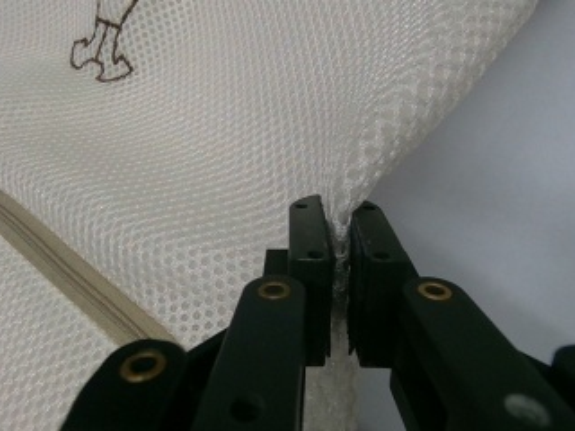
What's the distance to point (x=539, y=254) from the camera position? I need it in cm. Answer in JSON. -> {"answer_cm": 12.1}
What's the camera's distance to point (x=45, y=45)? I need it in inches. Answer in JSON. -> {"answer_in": 8.6}
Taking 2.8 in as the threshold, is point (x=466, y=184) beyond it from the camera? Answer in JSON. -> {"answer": true}
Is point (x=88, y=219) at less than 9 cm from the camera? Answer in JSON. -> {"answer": false}
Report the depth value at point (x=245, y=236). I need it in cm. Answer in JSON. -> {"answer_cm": 13.1}
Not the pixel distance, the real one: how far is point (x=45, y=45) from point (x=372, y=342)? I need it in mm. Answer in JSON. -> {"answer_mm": 239}
